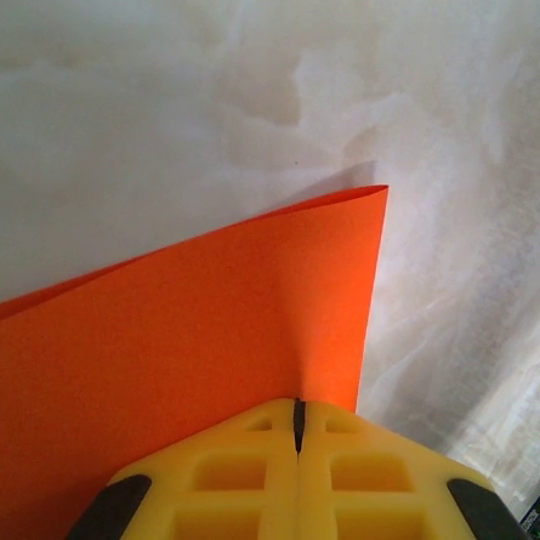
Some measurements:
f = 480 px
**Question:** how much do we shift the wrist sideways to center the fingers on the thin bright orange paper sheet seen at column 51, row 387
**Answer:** Left: 3.4 cm

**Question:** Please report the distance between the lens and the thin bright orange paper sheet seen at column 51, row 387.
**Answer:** Around 6.5 cm

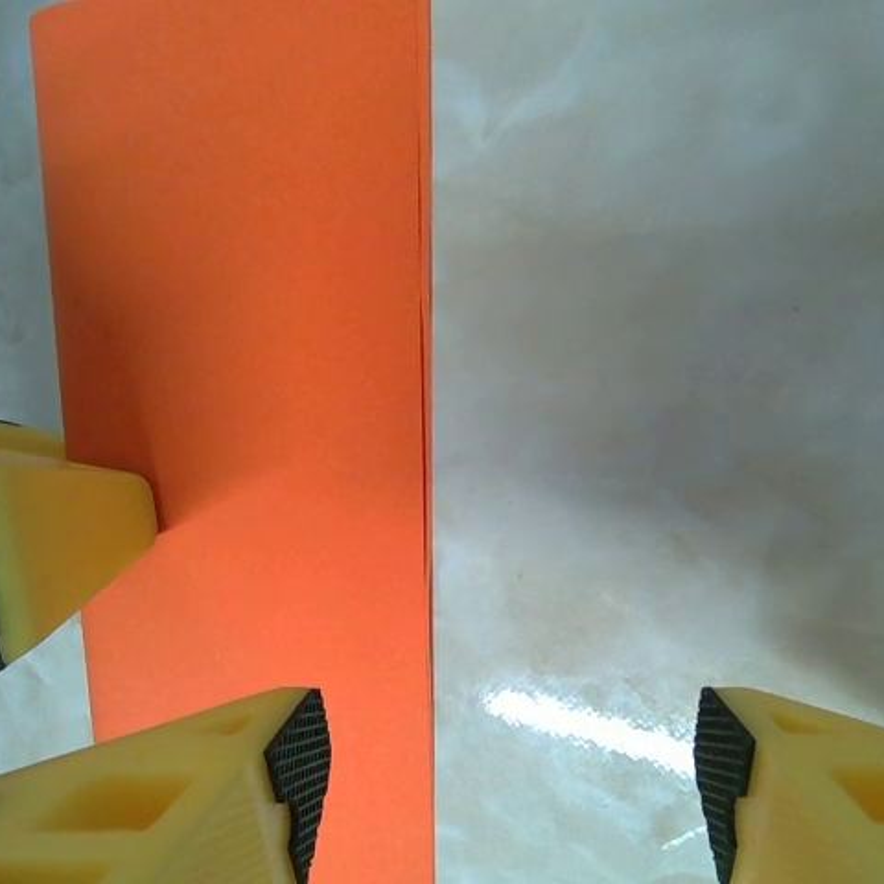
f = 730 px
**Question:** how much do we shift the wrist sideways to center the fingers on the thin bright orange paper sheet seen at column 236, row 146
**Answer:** Left: 5.7 cm

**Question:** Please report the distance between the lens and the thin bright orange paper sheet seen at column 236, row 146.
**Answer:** Around 15.1 cm

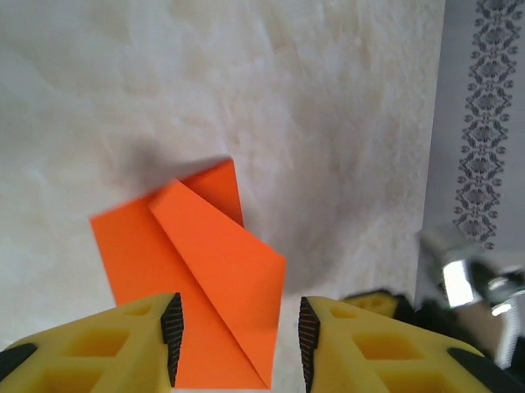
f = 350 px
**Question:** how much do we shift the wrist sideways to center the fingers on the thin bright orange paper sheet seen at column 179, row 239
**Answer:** Left: 3.1 cm

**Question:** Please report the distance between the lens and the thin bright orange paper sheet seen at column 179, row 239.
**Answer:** Around 17.4 cm

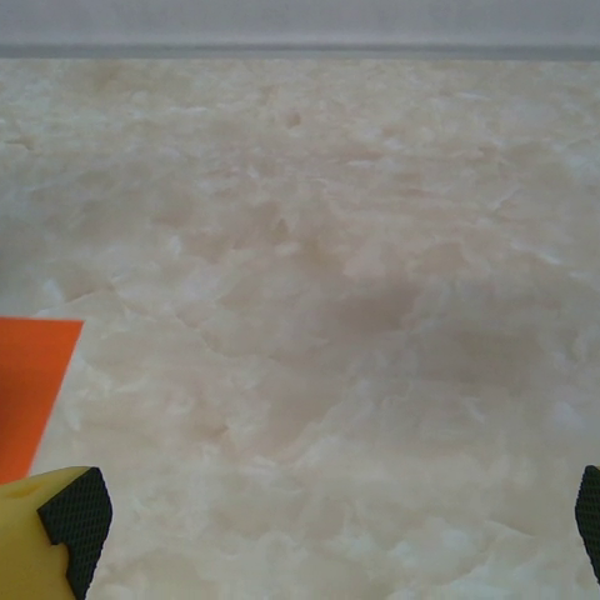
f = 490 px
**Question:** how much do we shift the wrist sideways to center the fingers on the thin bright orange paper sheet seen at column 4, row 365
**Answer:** Left: 21.0 cm

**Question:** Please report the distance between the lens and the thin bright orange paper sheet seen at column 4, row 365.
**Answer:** Around 30.3 cm

